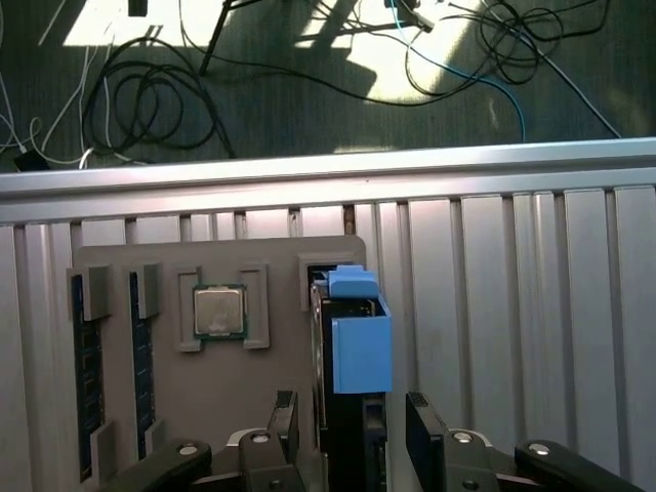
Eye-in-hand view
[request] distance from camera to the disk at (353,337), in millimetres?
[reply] 138 mm
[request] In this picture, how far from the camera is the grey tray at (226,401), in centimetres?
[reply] 28.7 cm
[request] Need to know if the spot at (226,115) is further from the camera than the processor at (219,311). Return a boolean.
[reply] true
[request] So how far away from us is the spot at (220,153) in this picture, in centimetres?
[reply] 112.4 cm
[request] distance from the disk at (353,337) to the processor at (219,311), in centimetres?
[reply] 15.9 cm
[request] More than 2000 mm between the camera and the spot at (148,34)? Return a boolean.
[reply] false
